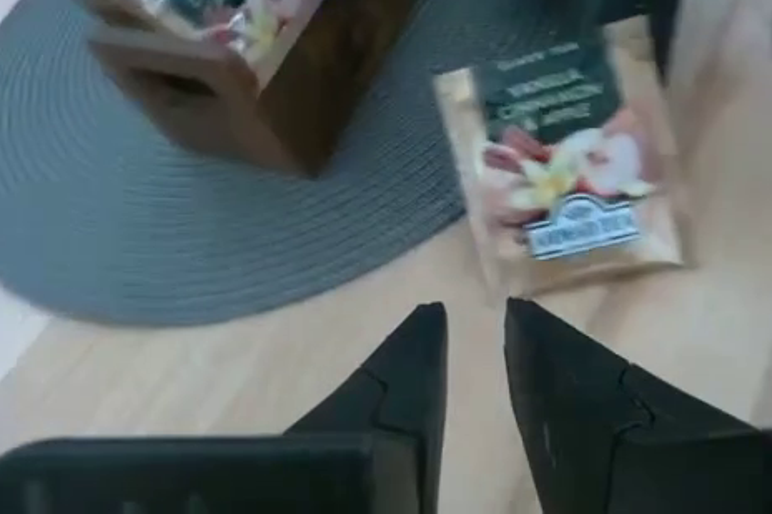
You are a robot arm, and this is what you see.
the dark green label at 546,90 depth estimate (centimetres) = 16.2
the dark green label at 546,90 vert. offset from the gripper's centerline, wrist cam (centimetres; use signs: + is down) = -3.7
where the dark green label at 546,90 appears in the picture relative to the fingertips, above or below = above
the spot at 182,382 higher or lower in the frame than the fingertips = lower
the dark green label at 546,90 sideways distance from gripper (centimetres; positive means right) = +2.8
